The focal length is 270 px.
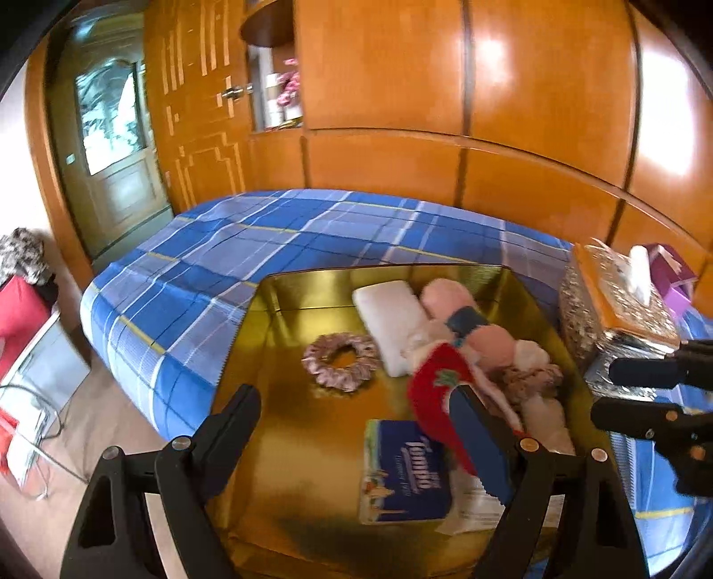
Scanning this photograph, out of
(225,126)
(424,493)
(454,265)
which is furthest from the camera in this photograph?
(225,126)

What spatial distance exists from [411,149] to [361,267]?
15.58 inches

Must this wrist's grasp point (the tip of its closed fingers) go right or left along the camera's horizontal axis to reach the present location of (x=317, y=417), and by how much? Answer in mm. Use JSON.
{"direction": "left", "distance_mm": 30}

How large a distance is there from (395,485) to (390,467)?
13 mm

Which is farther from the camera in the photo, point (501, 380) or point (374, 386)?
point (374, 386)

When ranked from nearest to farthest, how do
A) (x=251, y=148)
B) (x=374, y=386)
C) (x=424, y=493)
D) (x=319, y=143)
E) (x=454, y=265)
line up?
(x=424, y=493) < (x=374, y=386) < (x=454, y=265) < (x=319, y=143) < (x=251, y=148)

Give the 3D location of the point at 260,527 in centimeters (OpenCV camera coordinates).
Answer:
(-6.8, 15.6, 14.3)

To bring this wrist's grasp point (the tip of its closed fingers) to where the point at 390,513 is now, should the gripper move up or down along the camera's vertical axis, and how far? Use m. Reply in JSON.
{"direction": "down", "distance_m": 0.086}

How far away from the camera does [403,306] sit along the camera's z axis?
257 millimetres

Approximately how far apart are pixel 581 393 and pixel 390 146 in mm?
575

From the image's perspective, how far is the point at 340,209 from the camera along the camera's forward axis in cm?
53.6

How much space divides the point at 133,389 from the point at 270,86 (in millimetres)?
1101

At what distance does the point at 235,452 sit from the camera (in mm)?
79

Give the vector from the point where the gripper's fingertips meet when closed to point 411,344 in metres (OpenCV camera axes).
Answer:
(0.045, -0.009, 0.077)

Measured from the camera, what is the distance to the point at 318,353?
0.748 ft

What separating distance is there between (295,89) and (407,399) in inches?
34.80

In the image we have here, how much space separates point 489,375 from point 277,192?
26.46 inches

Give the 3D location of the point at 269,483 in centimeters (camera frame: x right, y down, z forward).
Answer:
(-6.4, 13.1, 17.1)

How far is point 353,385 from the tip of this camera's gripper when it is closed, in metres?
0.092

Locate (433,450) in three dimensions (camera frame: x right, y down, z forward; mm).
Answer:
(52, 92, 159)

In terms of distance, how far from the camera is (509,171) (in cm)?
44.5

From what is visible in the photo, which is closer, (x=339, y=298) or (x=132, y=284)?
(x=339, y=298)

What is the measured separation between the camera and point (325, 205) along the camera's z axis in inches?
22.00

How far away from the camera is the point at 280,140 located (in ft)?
2.014

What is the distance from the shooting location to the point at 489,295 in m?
0.300

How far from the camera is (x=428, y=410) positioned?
0.156m

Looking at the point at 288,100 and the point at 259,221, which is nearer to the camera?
the point at 259,221
